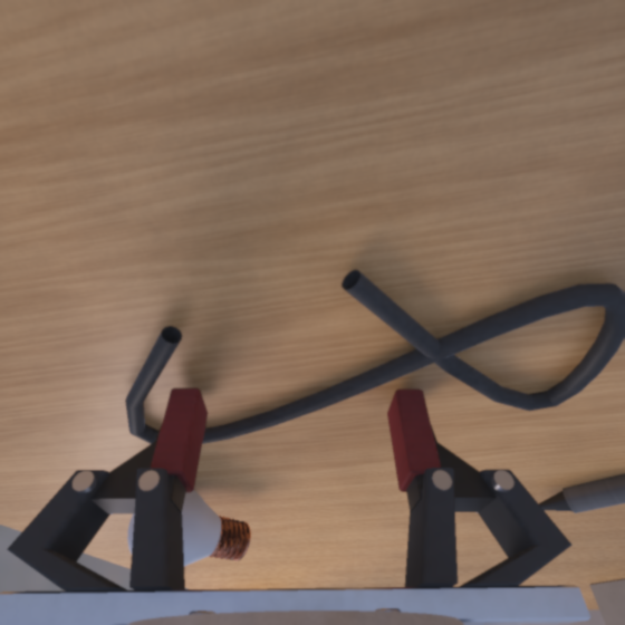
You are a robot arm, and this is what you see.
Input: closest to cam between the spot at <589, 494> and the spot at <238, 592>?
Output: The spot at <238, 592>.
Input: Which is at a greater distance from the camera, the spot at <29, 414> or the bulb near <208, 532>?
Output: The bulb near <208, 532>.
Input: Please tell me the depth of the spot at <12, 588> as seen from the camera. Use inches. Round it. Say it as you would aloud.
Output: Fifteen inches.
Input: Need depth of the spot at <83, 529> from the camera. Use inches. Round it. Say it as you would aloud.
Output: Four inches.
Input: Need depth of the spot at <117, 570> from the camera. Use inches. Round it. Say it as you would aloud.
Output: Twenty inches.
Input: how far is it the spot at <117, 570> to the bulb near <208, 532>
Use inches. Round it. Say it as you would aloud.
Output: Nineteen inches.
